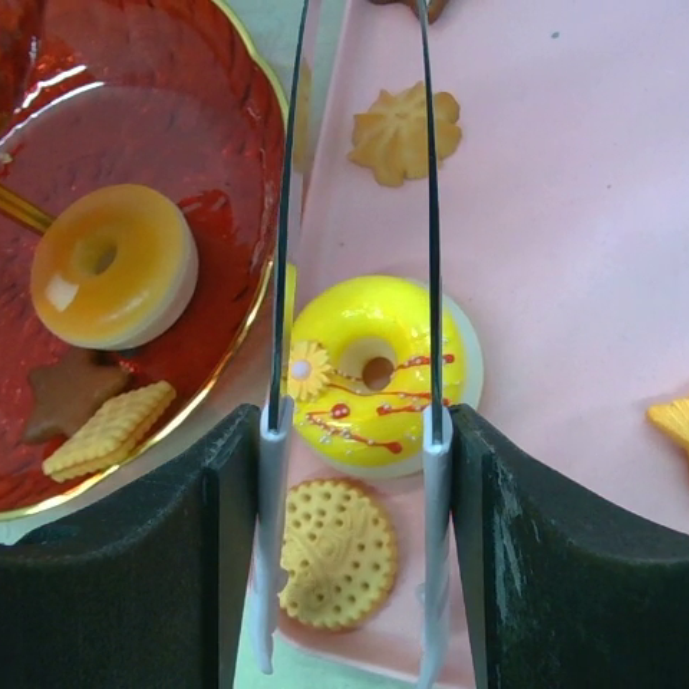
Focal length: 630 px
Q1. I'm about to grab the yellow doughnut at x=114, y=261. How wide is it?
A1. about 6.5 cm

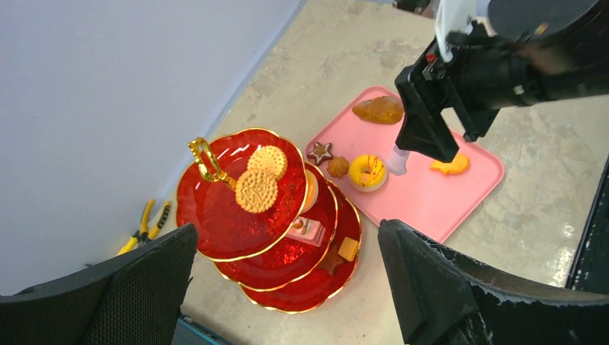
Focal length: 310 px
Q2. I'm about to grab the round dotted biscuit at x=256, y=190. How wide is it?
A2. about 4.6 cm

